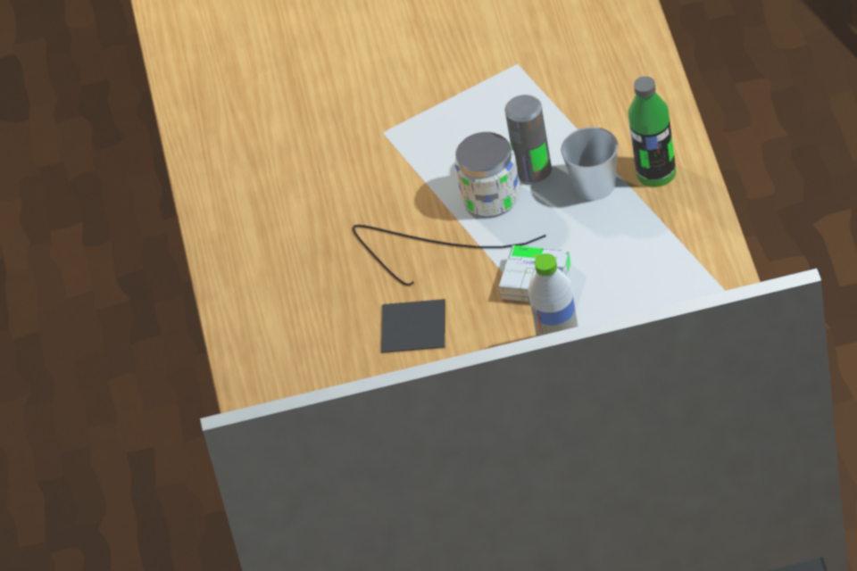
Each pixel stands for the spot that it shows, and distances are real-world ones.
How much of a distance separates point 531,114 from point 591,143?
0.112 m

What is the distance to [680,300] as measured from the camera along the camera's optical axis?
529.4cm

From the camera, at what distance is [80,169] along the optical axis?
6501 mm

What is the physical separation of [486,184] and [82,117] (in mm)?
1377

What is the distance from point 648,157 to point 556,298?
34.2cm

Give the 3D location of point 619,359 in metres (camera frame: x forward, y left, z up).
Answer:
(4.786, -0.238, -0.093)

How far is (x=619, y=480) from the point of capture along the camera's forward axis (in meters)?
4.953

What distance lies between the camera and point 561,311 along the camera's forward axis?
5.176m

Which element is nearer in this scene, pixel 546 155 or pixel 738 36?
pixel 546 155

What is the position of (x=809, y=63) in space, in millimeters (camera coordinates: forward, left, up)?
(6431, -638, 372)

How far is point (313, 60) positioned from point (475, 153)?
1.372 feet

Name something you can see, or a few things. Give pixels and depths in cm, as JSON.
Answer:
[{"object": "tile", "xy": [413, 326], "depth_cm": 532.7}]

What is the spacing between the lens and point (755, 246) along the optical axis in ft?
20.240

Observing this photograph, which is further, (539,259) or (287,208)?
(287,208)

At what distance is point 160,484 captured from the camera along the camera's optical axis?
600.5 centimetres

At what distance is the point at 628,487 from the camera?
16.296ft

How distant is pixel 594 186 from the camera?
5.414 metres
